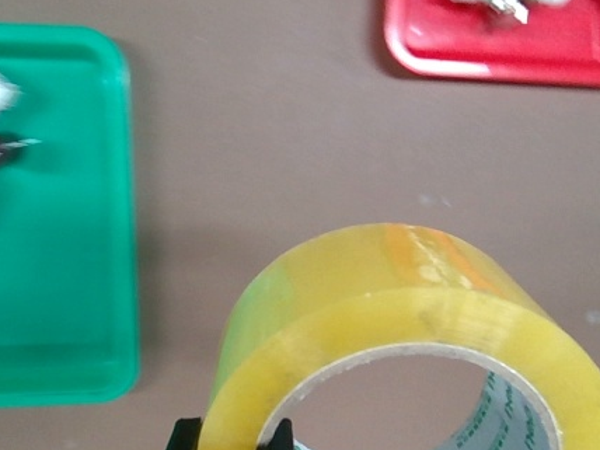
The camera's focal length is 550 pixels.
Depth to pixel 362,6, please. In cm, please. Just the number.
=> 50.0
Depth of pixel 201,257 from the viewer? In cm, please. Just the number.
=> 51.3
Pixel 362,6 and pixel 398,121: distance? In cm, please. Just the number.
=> 10.9
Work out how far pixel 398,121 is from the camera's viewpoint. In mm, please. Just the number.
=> 527
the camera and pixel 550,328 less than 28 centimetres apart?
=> yes
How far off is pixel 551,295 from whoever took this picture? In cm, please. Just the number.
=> 59.9
